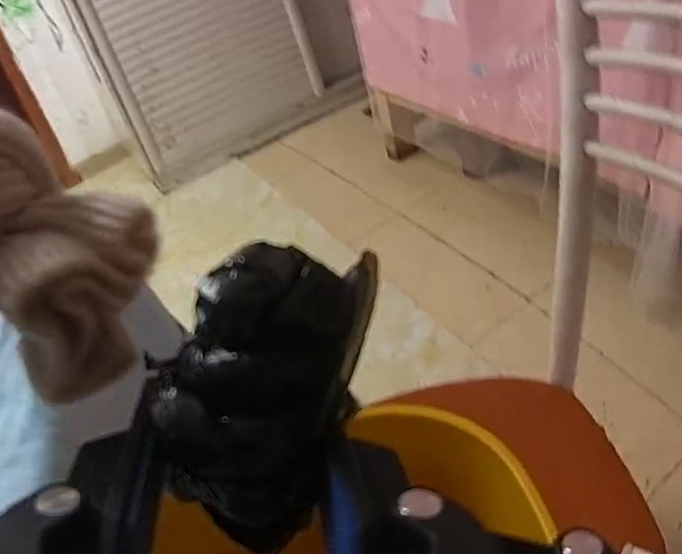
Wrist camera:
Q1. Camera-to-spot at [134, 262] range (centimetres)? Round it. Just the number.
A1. 11

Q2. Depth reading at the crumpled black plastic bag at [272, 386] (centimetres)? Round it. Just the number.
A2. 9

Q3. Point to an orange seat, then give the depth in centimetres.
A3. [556, 432], 49 cm

